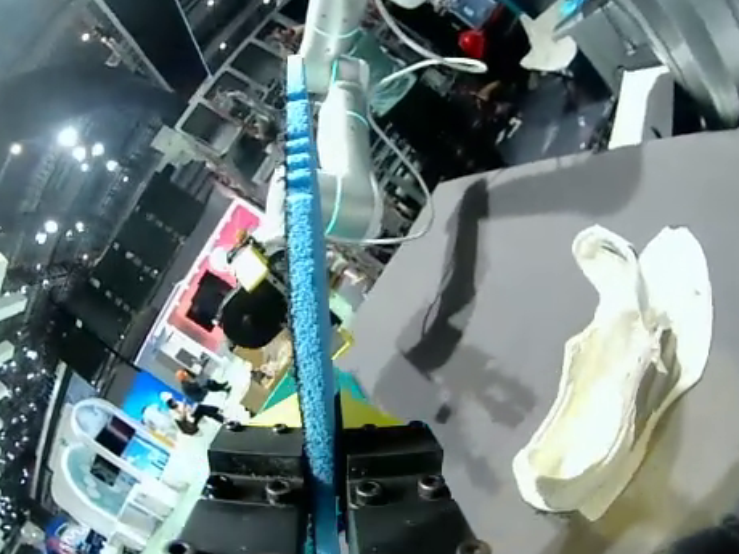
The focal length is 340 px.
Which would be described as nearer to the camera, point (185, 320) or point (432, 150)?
point (432, 150)

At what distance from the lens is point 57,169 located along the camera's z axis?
3.467 metres

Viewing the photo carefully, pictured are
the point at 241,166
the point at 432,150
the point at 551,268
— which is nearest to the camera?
the point at 551,268

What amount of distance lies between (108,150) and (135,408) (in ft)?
16.580

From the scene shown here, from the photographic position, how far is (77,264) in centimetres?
488.9

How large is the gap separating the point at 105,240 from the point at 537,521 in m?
7.159

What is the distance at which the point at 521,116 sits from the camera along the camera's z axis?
8.072 ft

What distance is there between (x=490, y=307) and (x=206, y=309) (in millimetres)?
6077

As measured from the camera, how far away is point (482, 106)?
2760 millimetres

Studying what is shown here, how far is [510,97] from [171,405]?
6.686m

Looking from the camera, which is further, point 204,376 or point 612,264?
point 204,376

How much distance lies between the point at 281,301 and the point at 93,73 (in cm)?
554.8

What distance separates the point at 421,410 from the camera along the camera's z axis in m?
0.523

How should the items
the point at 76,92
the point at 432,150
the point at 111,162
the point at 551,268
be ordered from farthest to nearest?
1. the point at 111,162
2. the point at 76,92
3. the point at 432,150
4. the point at 551,268

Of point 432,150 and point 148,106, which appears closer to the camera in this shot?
point 432,150

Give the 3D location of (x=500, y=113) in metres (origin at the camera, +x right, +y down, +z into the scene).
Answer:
(1.271, -1.531, 2.792)

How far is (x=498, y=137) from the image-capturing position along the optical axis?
2673 mm

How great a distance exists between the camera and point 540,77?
8.054 feet

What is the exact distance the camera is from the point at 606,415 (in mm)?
215

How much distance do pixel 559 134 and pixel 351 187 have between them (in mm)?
2014

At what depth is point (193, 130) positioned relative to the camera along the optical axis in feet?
6.737

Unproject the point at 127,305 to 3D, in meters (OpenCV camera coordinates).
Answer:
(-4.595, 0.588, 5.306)

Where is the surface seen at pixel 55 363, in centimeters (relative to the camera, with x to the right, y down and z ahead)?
(-663.5, 194.8, 475.2)
